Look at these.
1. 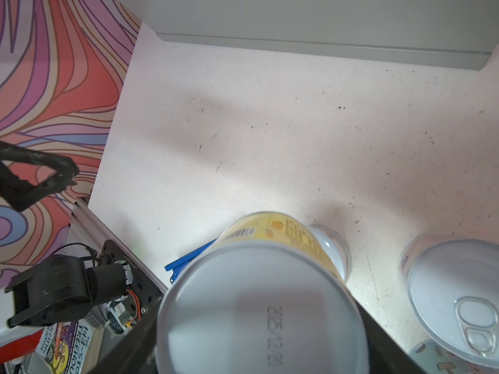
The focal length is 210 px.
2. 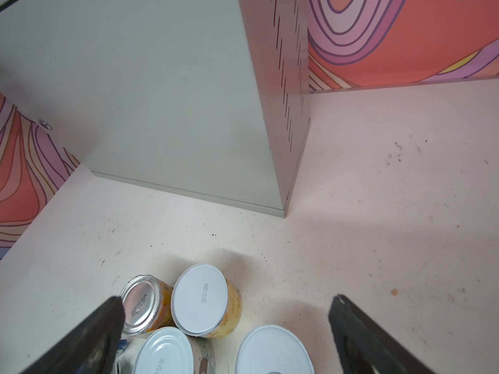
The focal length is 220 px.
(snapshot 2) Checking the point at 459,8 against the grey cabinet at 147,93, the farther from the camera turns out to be the point at 459,8.
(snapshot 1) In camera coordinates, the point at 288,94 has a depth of 29.3 centimeters.
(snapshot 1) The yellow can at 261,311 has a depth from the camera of 7.2 centimeters.
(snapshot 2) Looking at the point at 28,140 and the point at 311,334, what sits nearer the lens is the point at 311,334.
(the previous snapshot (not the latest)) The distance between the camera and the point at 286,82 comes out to 29.8 centimeters.
